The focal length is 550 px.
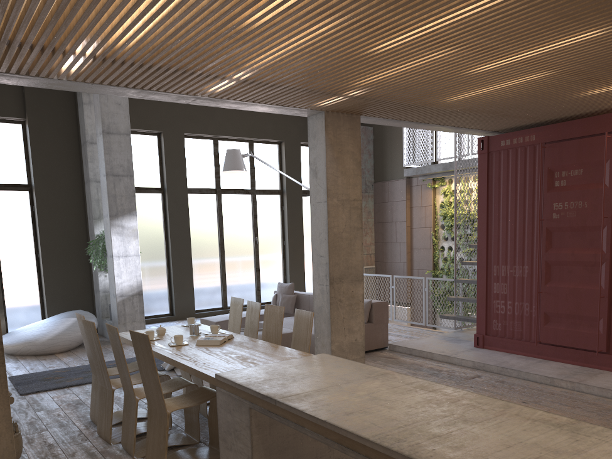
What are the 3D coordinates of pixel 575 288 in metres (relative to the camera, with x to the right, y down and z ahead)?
(3.43, 0.75, 6.98)

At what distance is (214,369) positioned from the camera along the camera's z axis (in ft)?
13.9

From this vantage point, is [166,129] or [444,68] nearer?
[444,68]

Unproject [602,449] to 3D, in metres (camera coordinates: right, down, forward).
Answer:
(1.33, 0.98, 2.35)

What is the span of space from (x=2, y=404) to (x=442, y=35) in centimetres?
360

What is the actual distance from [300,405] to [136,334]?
1.80 metres

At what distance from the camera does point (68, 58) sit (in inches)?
169

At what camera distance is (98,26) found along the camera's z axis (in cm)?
375

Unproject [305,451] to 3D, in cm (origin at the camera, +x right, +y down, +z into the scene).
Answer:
(0, 160, 379)

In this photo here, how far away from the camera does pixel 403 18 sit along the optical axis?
12.3 ft

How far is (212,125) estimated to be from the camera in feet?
44.0

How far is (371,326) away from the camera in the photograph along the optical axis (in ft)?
28.1

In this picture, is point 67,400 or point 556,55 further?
point 67,400

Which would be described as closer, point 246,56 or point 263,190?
point 246,56

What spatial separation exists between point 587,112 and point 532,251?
5.97 ft

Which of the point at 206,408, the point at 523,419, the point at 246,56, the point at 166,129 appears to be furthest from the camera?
the point at 166,129

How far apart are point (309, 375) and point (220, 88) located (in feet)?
9.34

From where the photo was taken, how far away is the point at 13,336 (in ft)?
31.1

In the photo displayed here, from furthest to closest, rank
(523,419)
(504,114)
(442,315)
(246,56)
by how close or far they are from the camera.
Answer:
(442,315), (504,114), (246,56), (523,419)

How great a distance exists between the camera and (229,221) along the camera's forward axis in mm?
13791

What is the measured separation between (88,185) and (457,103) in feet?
25.0

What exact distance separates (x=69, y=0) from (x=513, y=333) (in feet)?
22.2

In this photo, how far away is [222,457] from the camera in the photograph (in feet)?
12.8
